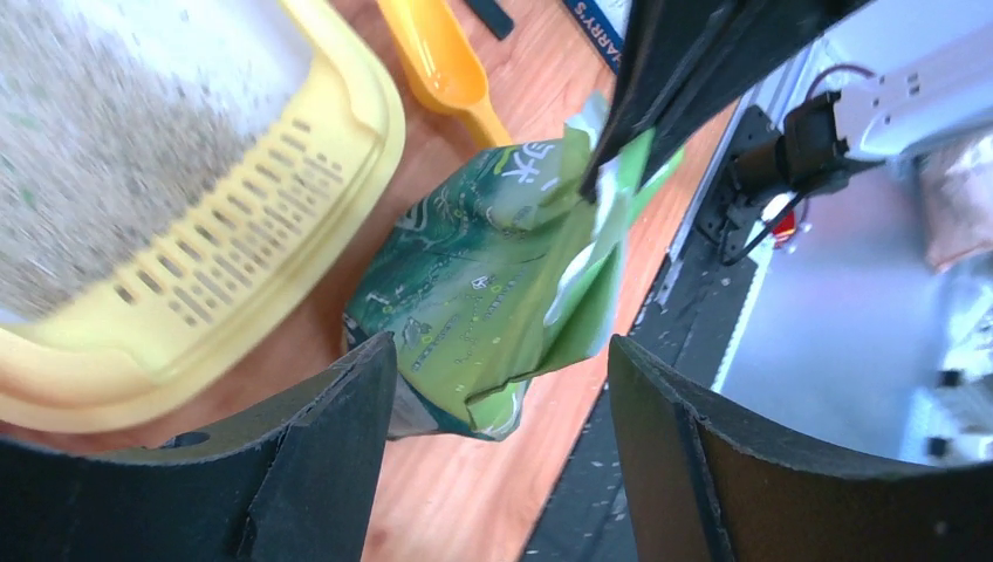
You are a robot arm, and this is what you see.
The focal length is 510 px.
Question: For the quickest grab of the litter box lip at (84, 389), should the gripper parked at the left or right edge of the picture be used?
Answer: Left.

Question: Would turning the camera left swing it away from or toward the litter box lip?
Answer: Toward.

